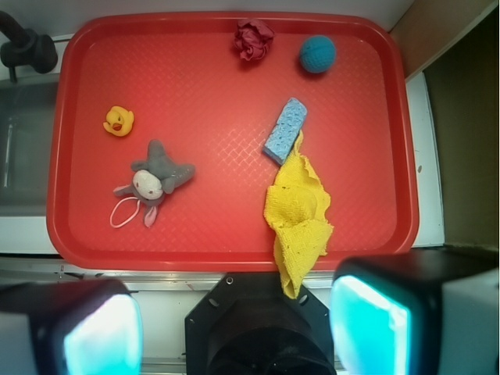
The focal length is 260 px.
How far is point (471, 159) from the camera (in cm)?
25.4
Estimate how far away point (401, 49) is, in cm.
30.0
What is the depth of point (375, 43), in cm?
30.4
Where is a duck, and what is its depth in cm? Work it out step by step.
Location: (118, 120)
Opposite edges: (106, 116), (132, 127)
Size in the image = √((132 − 106)² + (127 − 116)²) = 28 px
True size ≈ 2.9 cm
Distance = focal length × true size ÷ size in the image = 260 × 2.9 ÷ 28 = 26.9 cm
